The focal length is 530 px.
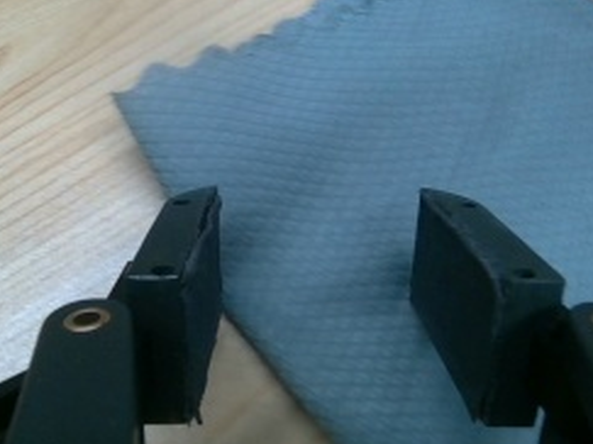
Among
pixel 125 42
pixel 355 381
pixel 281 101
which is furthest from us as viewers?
pixel 125 42

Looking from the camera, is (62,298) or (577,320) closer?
(577,320)

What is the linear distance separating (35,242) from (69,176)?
0.056ft

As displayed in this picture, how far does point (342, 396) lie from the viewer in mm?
89

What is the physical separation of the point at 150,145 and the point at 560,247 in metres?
0.082

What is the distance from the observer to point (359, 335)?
9.3cm

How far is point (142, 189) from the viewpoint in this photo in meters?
0.114

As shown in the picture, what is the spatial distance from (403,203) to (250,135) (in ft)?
0.110

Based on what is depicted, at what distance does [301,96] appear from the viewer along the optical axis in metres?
0.116

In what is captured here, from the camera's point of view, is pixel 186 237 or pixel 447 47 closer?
pixel 186 237

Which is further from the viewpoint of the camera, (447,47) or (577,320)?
(447,47)

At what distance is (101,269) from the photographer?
11.2 cm

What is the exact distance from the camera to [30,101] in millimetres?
128

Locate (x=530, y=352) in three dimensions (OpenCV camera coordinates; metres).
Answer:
(0.030, 0.017, 0.071)

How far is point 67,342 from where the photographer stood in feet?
0.200

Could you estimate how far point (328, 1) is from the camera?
0.144m

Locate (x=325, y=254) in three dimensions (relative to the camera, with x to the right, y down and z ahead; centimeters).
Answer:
(0.5, 0.6, 9.9)

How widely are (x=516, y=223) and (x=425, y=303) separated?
0.090 feet

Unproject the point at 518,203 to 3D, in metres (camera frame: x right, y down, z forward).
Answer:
(0.043, -0.004, 0.106)

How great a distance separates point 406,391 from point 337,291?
20 mm

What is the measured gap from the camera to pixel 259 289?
96 millimetres

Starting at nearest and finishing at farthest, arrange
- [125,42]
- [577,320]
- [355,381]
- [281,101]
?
[577,320]
[355,381]
[281,101]
[125,42]

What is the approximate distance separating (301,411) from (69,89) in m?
0.095
